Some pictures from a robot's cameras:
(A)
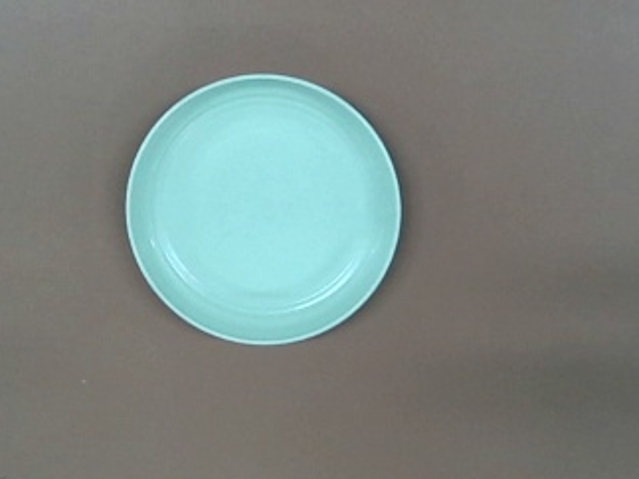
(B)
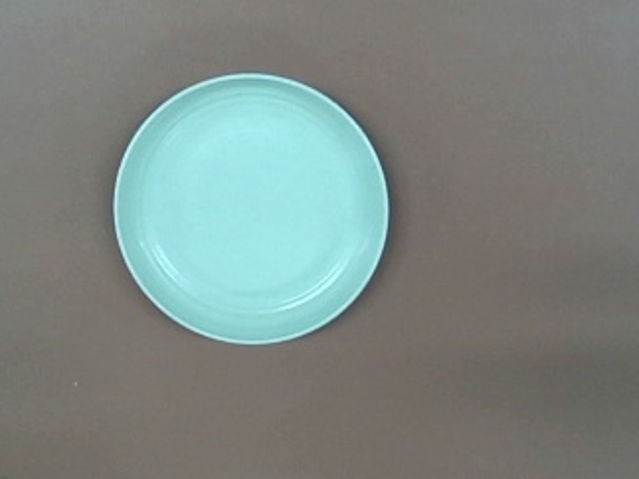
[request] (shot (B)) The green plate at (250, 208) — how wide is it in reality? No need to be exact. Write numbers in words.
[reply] twenty centimetres
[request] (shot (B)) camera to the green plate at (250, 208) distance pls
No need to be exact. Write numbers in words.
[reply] fifty-seven centimetres
